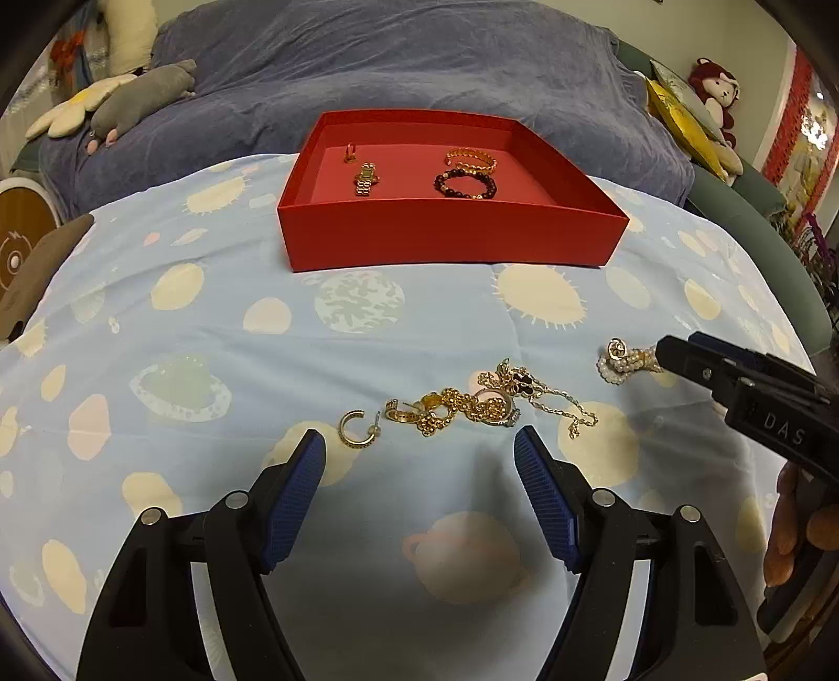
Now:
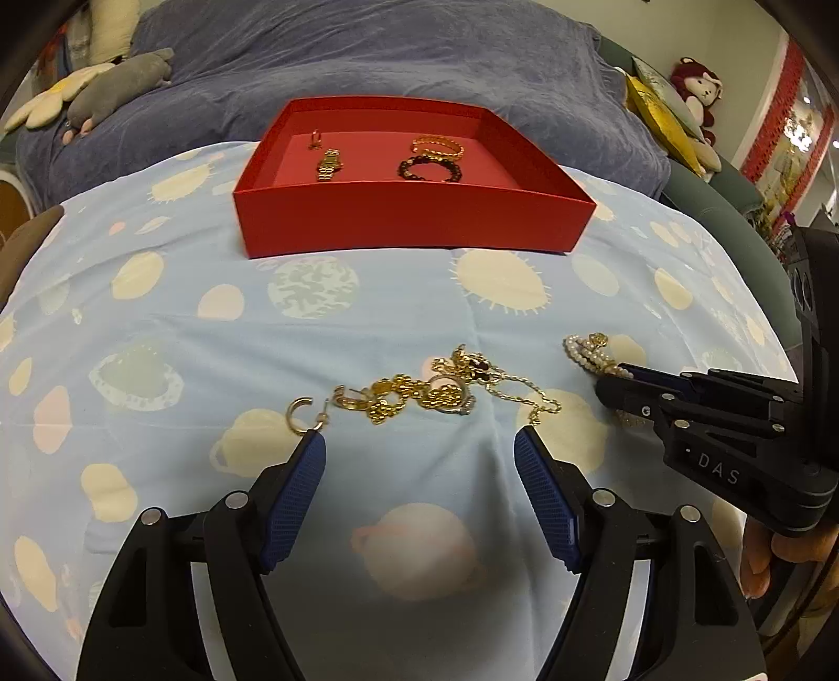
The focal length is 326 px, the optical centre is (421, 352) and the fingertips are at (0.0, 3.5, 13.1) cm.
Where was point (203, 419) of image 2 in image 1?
[253, 431]
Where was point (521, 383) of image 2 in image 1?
[561, 396]
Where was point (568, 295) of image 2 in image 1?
[603, 309]
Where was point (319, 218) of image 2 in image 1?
[363, 234]
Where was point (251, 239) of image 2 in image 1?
[295, 253]
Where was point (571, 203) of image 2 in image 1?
[605, 218]
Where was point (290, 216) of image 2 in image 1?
[335, 232]
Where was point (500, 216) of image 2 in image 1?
[538, 233]
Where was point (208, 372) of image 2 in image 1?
[257, 384]
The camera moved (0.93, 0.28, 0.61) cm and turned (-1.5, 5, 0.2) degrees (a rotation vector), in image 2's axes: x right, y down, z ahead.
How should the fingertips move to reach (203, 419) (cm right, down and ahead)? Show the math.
Same point in image 1: (253, 431)
Lens distortion: too large to triangulate
Estimated depth: about 11.9 cm
Right of the camera: about -9.7 cm
Down from the camera: about 3.0 cm
Offset = (right, down, depth) - fingertips = (-9.7, 3.0, 11.9) - (0.0, 3.5, 13.1) = (-9.7, -0.5, -1.2) cm
Would the fingertips close on that exact spot? no
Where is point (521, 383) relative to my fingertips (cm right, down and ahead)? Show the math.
Same point in image 1: (561, 396)
Lens distortion: small
Without the rotation = (561, 396) rotated by (1.5, -5, -0.2) degrees = (528, 386)
Shift in x = 528 - 521 = 7 px, too small to triangulate
Estimated depth: about 16.1 cm
Right of the camera: about 5.1 cm
Down from the camera: about 1.6 cm
Offset = (right, down, depth) - fingertips = (5.1, 1.6, 16.1) - (0.0, 3.5, 13.1) = (5.1, -1.9, 3.0) cm
Would the fingertips close on that exact spot? no
